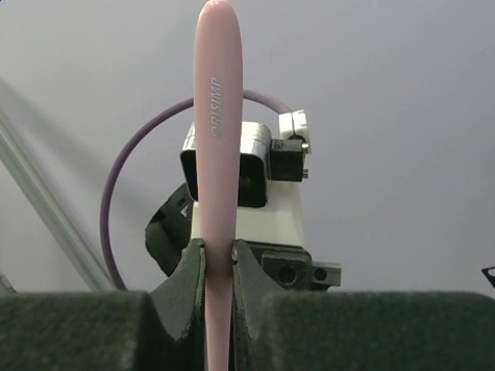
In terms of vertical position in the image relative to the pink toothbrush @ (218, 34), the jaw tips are further down.
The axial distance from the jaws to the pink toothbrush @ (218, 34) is 3.3 centimeters.
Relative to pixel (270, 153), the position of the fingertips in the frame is lower.
